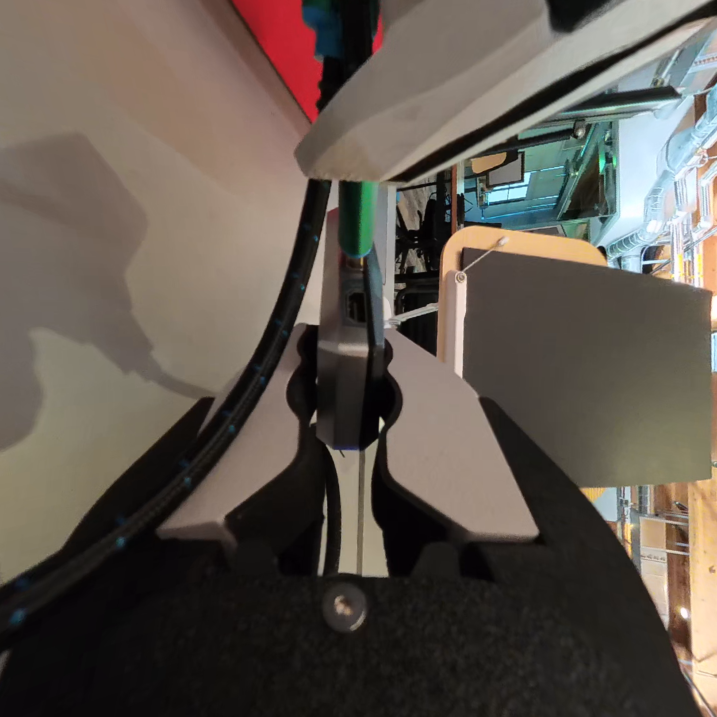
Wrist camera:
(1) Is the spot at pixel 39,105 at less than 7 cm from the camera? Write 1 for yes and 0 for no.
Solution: 0
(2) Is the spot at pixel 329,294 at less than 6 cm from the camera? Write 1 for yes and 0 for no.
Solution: 0
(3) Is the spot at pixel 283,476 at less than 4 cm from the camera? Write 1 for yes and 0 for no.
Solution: 0
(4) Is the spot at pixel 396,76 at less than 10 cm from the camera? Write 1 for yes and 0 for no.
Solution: 1
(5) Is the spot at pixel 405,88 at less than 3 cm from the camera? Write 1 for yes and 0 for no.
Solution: 0
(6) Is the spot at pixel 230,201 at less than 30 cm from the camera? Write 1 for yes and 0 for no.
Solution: 1
